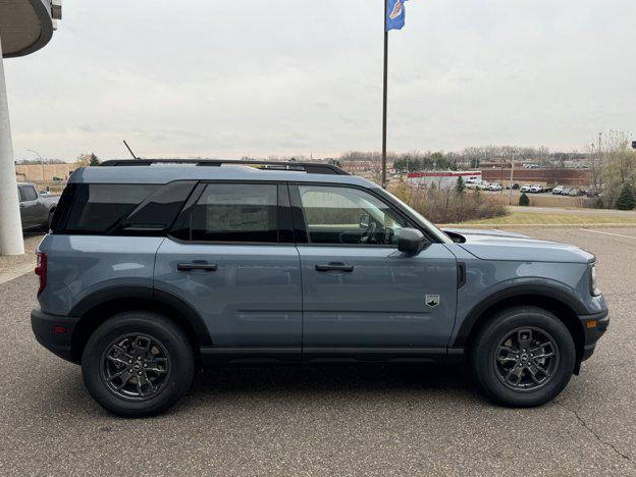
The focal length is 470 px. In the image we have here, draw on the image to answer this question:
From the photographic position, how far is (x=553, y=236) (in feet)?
44.7

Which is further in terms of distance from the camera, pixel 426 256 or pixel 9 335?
pixel 9 335

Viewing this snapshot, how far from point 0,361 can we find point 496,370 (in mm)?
4385

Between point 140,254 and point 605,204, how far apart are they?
57586mm

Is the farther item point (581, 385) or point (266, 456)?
point (581, 385)

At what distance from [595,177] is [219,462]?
64964 mm

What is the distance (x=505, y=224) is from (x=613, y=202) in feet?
136

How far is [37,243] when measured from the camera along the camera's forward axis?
12.3 meters

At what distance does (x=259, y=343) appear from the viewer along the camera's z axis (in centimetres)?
339

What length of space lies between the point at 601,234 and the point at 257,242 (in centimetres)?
1404

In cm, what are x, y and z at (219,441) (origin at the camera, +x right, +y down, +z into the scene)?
(-64, 131, 305)

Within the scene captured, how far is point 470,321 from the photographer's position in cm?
343

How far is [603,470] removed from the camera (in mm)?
2740

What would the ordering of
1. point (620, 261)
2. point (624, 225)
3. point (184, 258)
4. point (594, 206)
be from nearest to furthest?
point (184, 258) < point (620, 261) < point (624, 225) < point (594, 206)

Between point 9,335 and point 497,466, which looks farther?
point 9,335

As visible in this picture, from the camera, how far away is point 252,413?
11.3 feet

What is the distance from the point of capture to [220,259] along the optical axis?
330 cm

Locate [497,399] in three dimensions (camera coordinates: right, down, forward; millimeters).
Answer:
(1330, 1186, 3492)

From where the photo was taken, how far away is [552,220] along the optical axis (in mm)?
19174

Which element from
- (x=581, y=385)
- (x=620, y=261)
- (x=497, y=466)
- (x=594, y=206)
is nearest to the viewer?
(x=497, y=466)

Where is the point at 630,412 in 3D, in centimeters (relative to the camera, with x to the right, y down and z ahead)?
(228, 127, 345)

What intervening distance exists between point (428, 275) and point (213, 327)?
158 centimetres

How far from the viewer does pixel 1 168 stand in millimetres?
9917
